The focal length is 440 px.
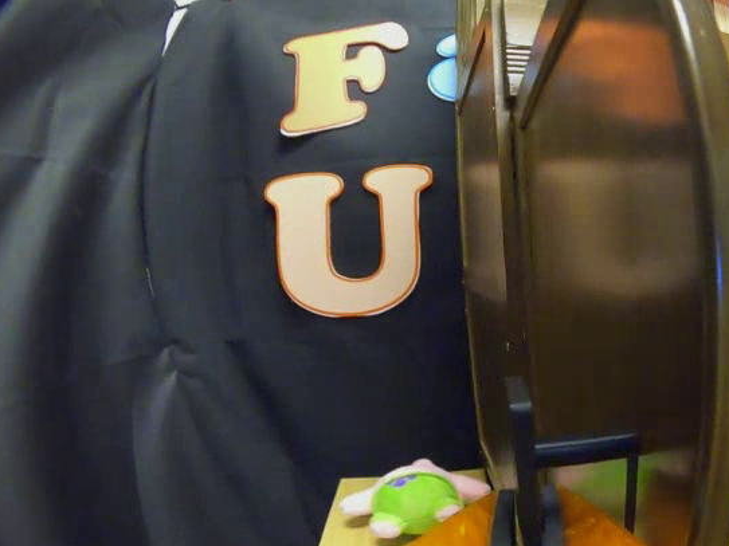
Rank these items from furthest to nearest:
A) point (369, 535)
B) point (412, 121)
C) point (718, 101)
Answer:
point (412, 121) > point (369, 535) > point (718, 101)

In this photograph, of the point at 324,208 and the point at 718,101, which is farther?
the point at 324,208

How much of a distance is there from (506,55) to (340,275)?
0.590 metres

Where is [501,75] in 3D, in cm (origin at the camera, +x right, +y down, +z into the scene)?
(10.1, -19.3, 31.9)

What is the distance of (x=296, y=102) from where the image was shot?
0.846 metres

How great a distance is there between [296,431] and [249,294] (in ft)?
1.134

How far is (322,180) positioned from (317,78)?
0.850 feet

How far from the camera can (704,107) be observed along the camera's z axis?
6.8 cm

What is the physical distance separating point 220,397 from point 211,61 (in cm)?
83.1

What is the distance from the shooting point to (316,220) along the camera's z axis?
0.843 meters

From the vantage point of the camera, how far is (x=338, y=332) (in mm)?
857

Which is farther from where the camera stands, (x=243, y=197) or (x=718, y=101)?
(x=243, y=197)

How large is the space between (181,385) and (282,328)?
9.96 inches

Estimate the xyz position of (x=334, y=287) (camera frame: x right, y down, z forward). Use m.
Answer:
(-0.059, 0.032, 0.845)

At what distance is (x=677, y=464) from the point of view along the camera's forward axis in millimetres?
79

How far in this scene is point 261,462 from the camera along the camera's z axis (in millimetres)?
835

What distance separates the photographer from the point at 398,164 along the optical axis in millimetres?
813

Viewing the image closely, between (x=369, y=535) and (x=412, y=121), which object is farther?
(x=412, y=121)

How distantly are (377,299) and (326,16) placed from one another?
2.444 feet

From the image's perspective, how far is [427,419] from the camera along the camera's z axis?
850 mm

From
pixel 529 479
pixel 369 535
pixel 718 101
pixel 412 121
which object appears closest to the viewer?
pixel 718 101

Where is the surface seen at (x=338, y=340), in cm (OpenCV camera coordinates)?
(-5.5, 14.9, 85.8)

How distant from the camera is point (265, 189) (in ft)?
2.847
